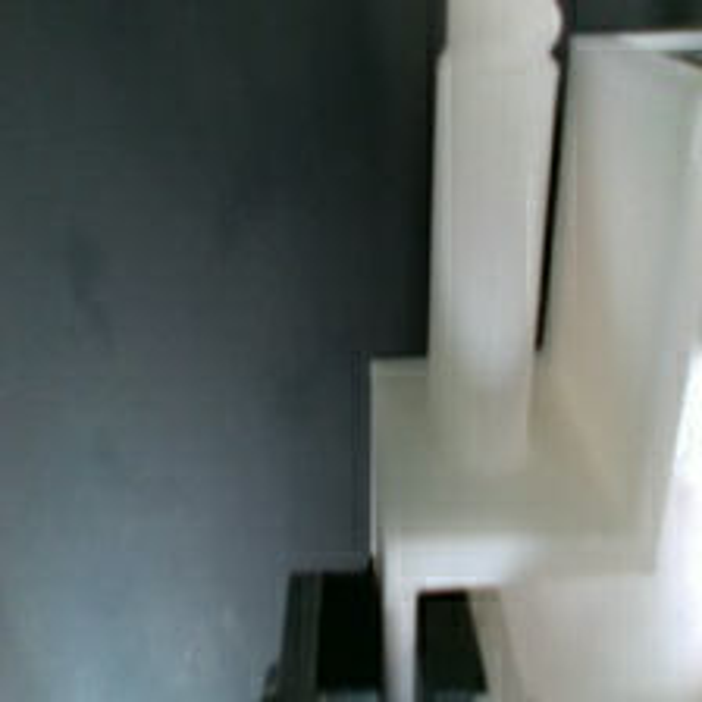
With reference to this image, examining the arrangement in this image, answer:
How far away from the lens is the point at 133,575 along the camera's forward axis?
0.123 m

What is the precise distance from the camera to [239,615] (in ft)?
0.418

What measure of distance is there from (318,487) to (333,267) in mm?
32

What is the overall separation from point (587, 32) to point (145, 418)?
10.8 cm

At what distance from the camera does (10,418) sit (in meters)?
0.112

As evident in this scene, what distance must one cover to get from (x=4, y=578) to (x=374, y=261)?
101 mm

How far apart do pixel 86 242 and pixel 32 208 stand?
0.035 ft

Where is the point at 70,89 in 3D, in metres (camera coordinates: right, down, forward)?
(-0.055, -0.028, 0.096)

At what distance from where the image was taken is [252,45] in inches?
3.74

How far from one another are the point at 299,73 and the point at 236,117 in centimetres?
1.3

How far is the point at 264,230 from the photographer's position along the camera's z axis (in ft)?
0.341

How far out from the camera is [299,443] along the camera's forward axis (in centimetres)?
11.6

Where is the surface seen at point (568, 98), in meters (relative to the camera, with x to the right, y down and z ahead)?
(0.049, -0.032, 0.114)

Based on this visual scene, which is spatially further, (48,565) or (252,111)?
(48,565)

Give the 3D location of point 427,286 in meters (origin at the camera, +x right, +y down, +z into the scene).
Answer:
(0.016, -0.007, 0.109)

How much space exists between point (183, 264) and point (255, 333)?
0.056 ft

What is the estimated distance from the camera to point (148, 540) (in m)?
0.121

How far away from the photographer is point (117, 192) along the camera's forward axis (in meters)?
0.101

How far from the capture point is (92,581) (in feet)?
0.403
